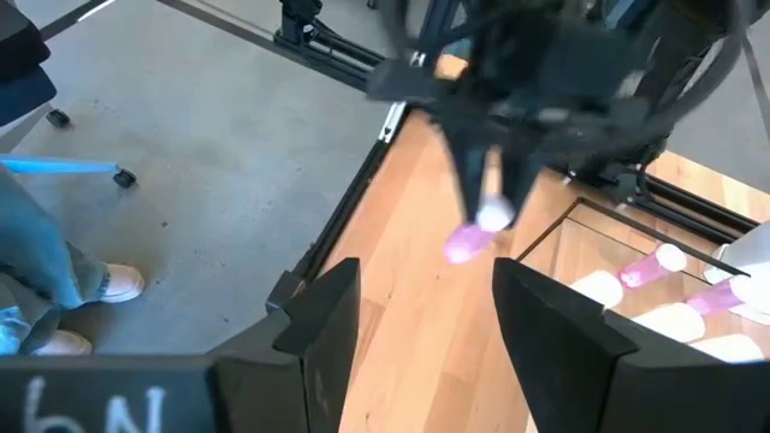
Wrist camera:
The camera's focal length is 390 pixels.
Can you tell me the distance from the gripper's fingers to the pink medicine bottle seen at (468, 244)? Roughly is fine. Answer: 20cm
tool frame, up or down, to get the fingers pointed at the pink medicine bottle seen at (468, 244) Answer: down
